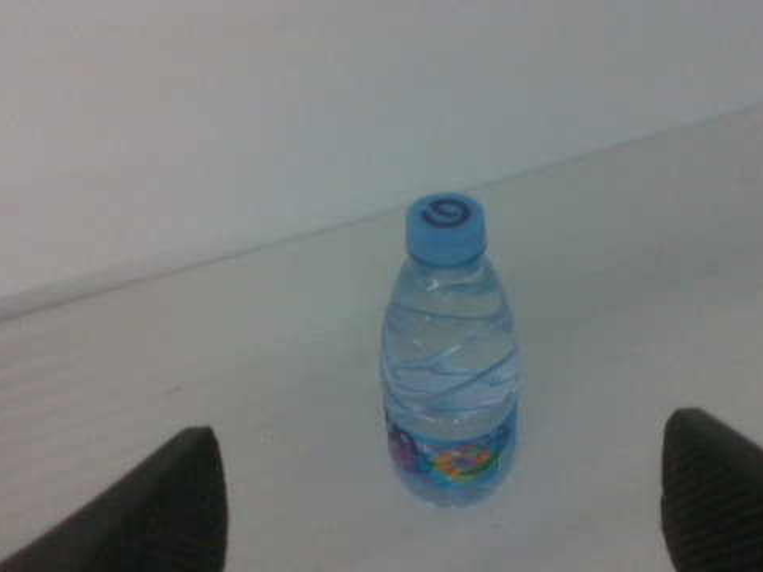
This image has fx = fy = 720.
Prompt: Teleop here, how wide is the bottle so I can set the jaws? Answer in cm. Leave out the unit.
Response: 6.2

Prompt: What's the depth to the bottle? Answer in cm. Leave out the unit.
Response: 30.2

